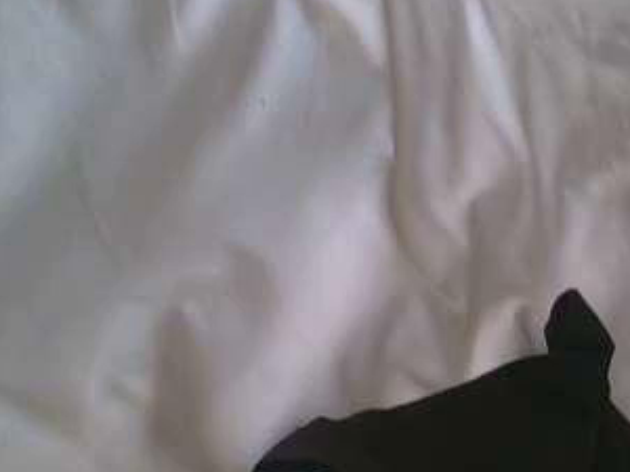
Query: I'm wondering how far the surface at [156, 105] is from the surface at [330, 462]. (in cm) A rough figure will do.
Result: 11 centimetres
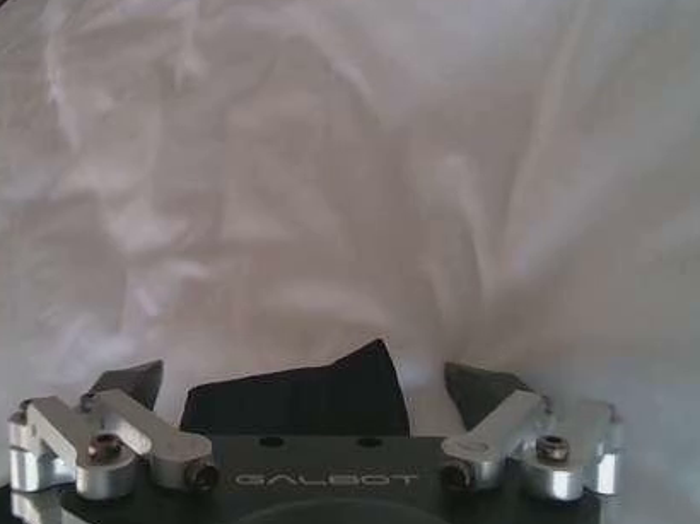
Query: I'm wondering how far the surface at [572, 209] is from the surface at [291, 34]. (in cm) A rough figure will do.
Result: 23 centimetres
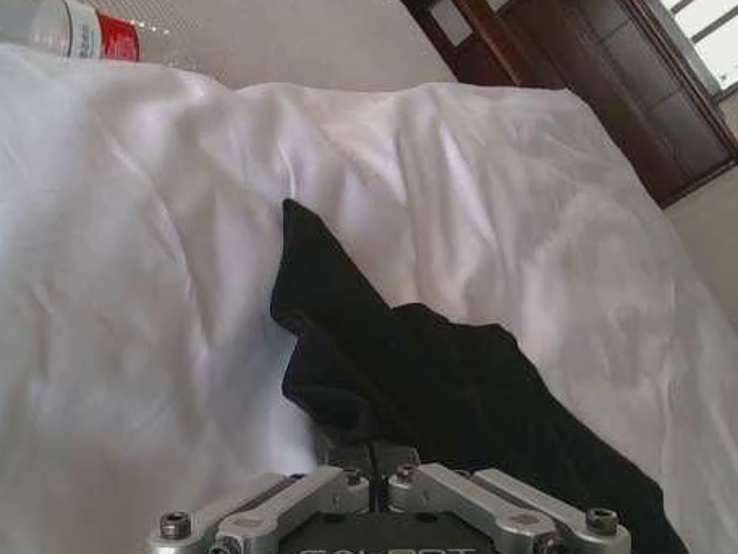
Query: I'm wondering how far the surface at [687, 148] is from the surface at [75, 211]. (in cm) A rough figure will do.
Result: 303 centimetres
